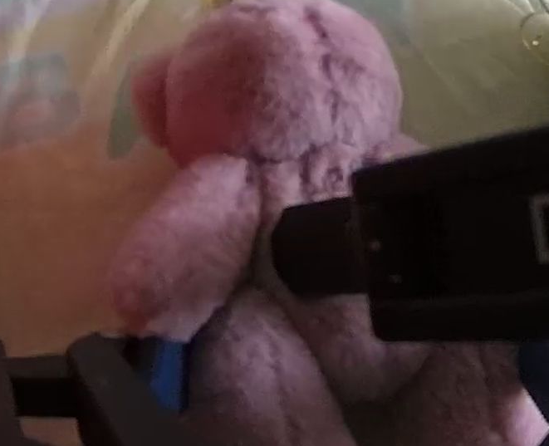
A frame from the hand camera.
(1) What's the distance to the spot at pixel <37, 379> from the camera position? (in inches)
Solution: 3.8
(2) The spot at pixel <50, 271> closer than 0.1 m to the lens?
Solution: no
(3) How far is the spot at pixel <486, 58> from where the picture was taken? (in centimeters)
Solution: 20.1
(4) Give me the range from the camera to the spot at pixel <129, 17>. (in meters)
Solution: 0.211
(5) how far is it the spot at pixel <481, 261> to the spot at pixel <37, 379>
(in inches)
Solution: 2.9
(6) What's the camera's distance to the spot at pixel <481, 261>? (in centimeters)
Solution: 5.6
